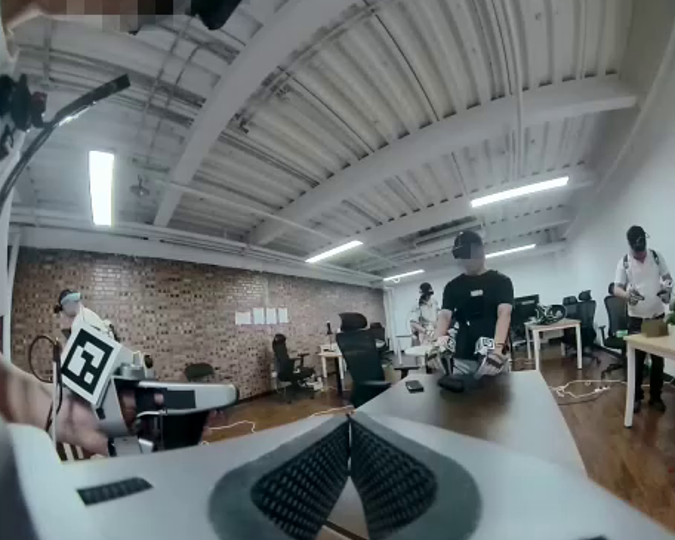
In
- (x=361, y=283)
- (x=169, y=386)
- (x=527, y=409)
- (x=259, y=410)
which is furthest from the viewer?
(x=361, y=283)

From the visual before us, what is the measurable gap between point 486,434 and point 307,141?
2.678 metres

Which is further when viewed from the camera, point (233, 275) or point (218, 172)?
point (233, 275)

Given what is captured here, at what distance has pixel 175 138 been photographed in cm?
179.7

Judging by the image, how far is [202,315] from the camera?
3.276 metres

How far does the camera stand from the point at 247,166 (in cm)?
248.0

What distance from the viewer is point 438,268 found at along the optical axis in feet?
18.635

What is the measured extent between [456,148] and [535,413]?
2280 millimetres

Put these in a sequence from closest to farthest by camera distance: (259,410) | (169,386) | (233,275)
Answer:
(169,386) < (259,410) < (233,275)

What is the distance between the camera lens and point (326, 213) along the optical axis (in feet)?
12.371

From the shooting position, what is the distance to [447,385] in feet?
3.113

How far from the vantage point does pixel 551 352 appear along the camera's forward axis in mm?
3488

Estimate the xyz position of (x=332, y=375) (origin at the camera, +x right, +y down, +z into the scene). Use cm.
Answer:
(-13.8, 251.2, 495.2)

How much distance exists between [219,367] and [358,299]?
4467 mm

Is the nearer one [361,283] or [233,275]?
[233,275]

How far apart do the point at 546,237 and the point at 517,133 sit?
398.0 centimetres

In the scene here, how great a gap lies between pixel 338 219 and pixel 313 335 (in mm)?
2668

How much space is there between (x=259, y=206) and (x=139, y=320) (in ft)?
7.982

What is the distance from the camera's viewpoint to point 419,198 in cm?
346.5

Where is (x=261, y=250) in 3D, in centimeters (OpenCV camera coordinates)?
(-137.1, -36.5, 395.2)

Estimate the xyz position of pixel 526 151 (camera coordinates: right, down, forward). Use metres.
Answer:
(2.355, -1.606, 2.202)

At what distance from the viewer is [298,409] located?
297.1 centimetres
